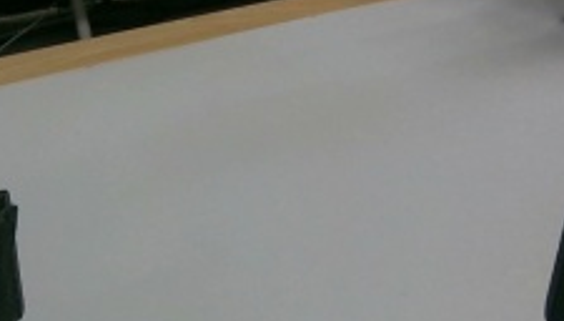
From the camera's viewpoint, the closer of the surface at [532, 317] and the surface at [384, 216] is the surface at [532, 317].
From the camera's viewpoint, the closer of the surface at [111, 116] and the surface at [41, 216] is the surface at [41, 216].
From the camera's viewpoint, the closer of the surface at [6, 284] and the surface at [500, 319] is the surface at [6, 284].
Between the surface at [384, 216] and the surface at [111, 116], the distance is 19.0 centimeters.
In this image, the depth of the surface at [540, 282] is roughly 25.2 centimeters.
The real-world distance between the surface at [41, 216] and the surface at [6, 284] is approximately 21.2 centimeters.
